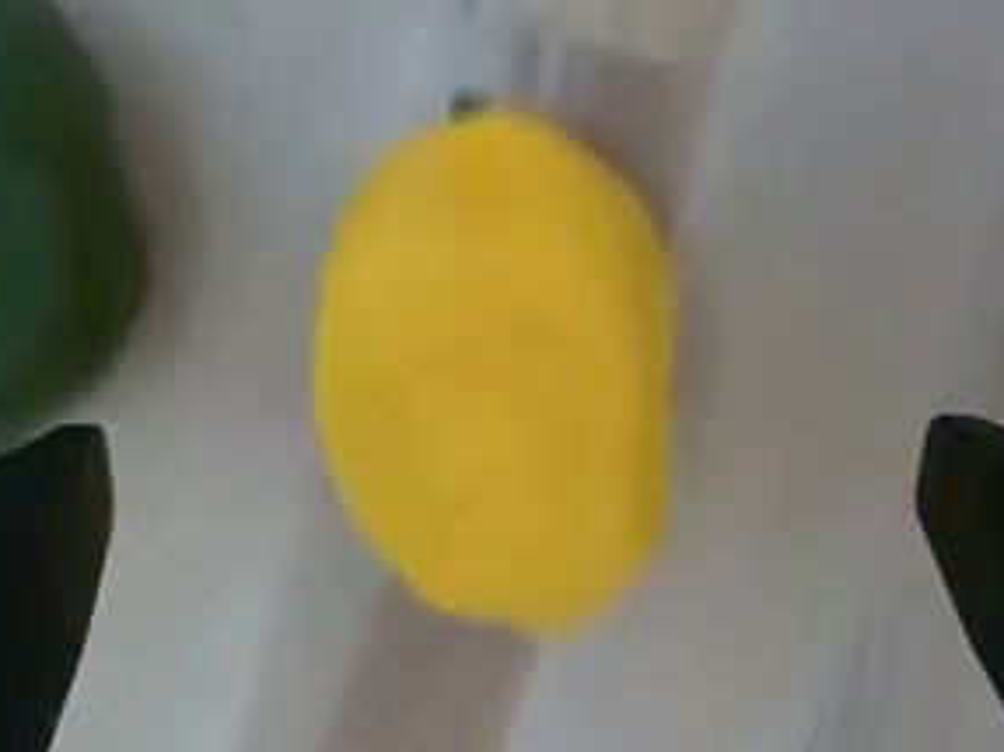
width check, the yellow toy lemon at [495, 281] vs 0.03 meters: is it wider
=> yes
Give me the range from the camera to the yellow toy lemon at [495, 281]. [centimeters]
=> Close to 13.4 centimeters.
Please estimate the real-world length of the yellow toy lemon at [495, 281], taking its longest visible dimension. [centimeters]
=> It comes to about 6.3 centimeters.
